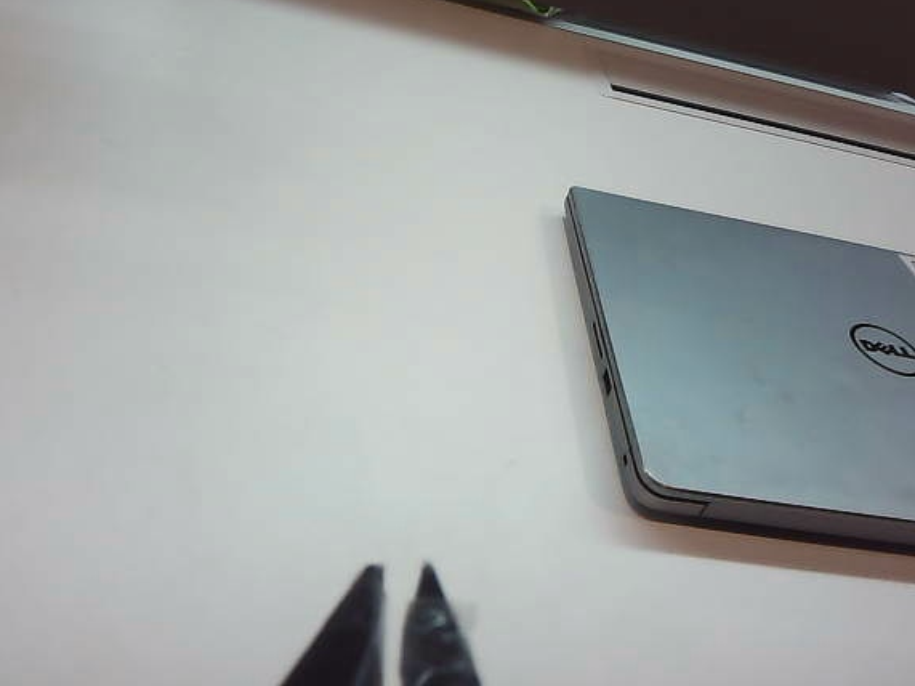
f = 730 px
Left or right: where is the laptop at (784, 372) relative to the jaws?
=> right
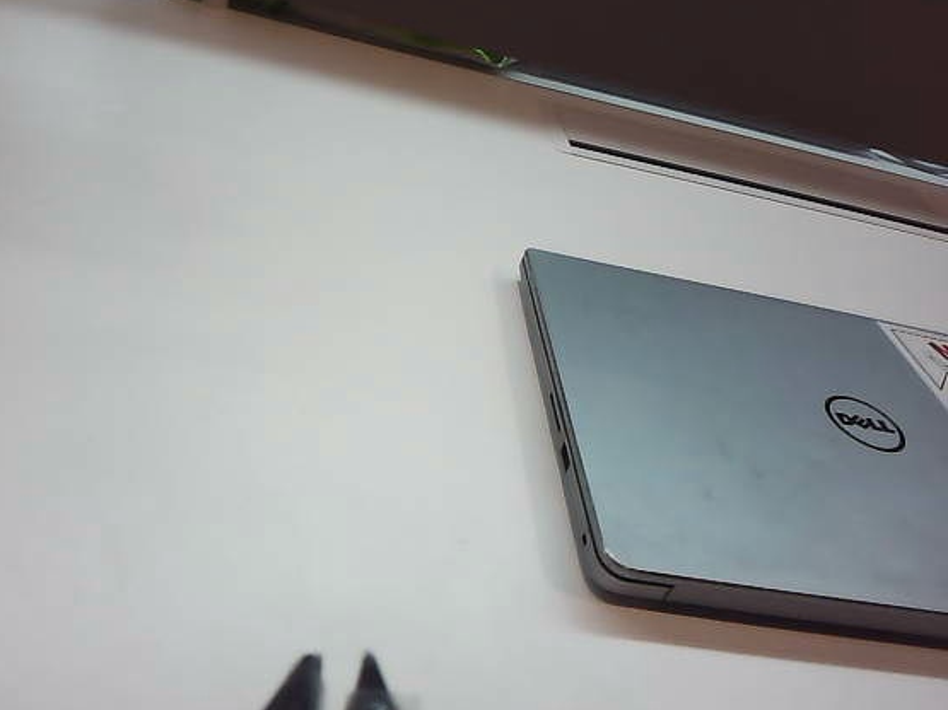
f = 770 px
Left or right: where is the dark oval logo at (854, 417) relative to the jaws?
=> right
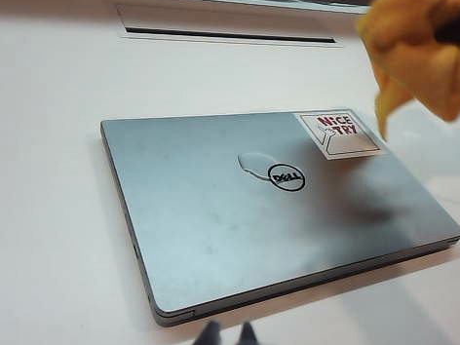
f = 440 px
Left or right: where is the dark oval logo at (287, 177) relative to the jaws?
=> right
